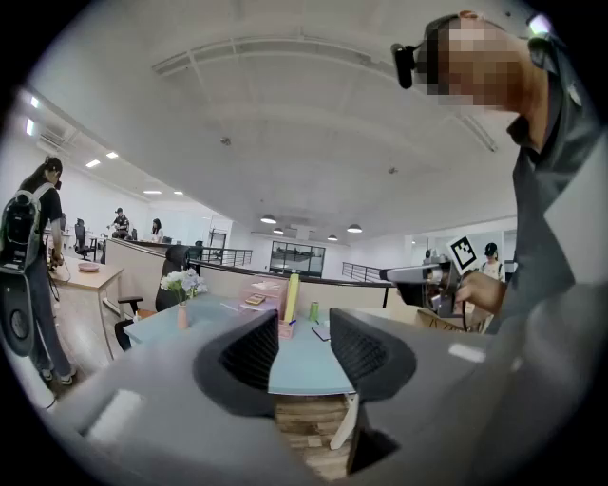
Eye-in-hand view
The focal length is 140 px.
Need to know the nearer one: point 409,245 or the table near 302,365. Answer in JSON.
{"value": "table near 302,365"}
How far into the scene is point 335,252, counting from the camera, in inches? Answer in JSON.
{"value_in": 306.6}
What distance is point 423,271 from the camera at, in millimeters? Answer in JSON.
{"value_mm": 220}
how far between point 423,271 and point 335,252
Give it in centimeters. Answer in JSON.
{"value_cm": 773.4}
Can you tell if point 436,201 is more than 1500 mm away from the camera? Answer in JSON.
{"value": true}
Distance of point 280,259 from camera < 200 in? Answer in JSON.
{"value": false}
